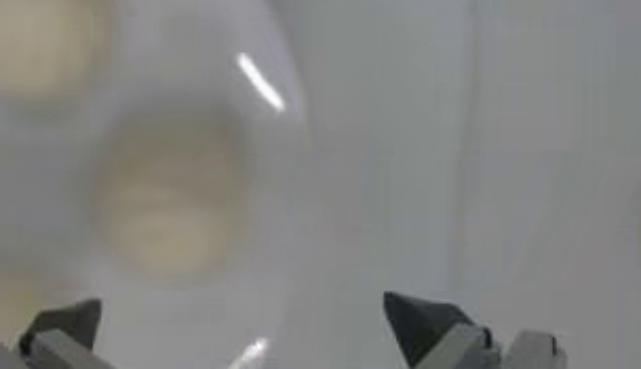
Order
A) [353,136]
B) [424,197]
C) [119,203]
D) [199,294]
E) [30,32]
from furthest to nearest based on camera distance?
1. [424,197]
2. [353,136]
3. [199,294]
4. [119,203]
5. [30,32]

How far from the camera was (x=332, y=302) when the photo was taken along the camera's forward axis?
437 millimetres

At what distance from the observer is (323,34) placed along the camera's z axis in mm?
426

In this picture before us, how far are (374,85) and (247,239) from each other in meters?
0.136

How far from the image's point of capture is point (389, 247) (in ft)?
1.528

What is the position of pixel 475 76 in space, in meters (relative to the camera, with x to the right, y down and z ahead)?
(0.108, -0.077, 0.513)

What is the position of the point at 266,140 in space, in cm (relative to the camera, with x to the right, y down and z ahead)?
(-3.1, -2.5, 38.8)

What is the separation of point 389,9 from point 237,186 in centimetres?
16.5

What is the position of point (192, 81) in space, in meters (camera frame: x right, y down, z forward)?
(-0.068, -0.055, 0.363)

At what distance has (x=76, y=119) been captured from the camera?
1.076 feet

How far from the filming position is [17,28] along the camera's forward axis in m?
0.306

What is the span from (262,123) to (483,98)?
0.649ft

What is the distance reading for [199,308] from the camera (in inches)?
14.74

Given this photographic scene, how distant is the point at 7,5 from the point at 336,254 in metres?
0.240

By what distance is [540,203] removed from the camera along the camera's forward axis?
1.579ft

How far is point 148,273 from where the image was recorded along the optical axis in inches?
14.00

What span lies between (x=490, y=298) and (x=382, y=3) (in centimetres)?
21.5

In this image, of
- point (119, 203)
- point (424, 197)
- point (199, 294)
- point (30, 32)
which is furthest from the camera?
point (424, 197)

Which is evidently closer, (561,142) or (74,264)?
(74,264)

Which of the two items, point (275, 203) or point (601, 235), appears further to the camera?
point (601, 235)

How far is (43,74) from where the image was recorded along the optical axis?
0.316 m

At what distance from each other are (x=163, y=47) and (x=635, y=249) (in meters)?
0.297

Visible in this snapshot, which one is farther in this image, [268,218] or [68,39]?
[268,218]
